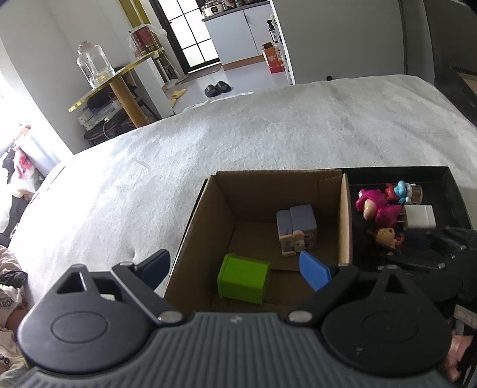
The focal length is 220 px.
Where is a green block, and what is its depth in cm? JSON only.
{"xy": [243, 282], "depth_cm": 21.4}
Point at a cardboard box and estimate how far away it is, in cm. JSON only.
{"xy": [346, 221], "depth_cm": 18.5}
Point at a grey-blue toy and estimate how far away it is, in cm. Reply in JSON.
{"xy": [297, 230], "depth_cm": 23.5}
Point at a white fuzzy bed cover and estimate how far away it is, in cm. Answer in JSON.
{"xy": [268, 134], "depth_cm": 48.5}
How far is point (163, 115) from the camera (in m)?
1.792
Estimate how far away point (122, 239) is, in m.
0.401
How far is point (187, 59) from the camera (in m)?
2.856
